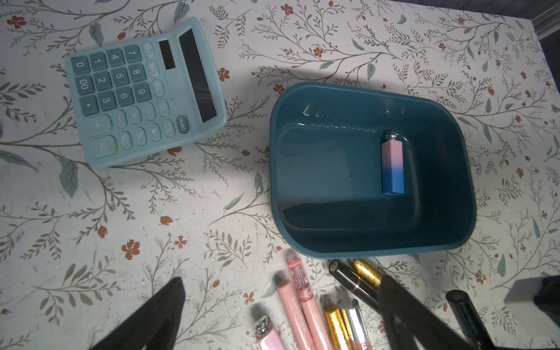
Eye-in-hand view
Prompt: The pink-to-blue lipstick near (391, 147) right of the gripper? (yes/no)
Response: yes

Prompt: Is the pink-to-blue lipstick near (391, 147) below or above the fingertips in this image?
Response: above

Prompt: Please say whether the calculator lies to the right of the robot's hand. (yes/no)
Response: no

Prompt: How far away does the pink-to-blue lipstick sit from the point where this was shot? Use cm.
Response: 26.3cm

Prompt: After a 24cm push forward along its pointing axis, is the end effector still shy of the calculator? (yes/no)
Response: no

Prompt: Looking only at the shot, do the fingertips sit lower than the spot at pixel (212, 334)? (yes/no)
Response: no

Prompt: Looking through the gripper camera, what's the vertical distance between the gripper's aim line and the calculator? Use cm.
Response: 6.5cm up

